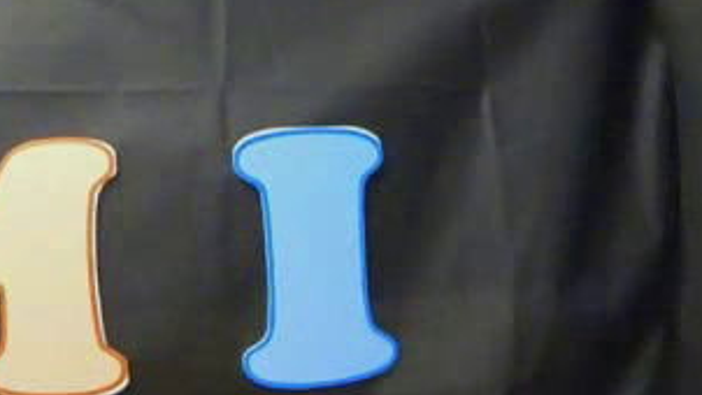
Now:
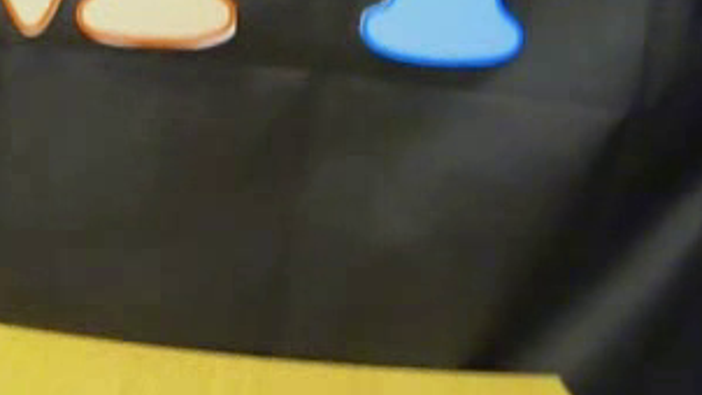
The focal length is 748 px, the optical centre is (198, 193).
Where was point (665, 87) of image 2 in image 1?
[543, 359]
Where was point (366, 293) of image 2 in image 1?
out of view
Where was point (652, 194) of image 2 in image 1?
out of view
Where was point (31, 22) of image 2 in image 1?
out of view
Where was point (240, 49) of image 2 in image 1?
out of view
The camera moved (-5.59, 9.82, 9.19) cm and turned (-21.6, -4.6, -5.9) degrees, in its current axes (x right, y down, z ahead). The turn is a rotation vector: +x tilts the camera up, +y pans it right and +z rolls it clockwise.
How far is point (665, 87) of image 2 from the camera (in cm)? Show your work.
In image 1: (543, 359)
Lens distortion: too large to triangulate
Depth ≈ 72.0 cm
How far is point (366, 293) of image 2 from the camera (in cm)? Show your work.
In image 1: out of view, so can't triangulate
Depth ≈ 78.7 cm
